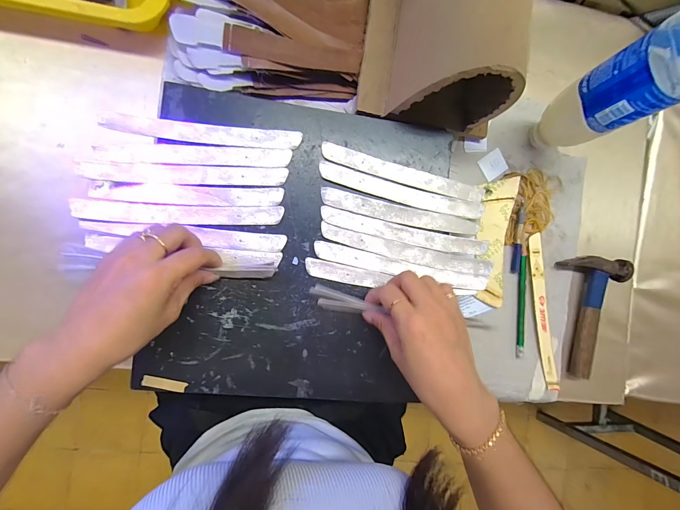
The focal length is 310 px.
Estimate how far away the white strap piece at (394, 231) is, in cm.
34.0
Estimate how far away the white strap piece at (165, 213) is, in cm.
31.0
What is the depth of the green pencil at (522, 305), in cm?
40.4
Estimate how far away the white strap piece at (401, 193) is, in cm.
33.9
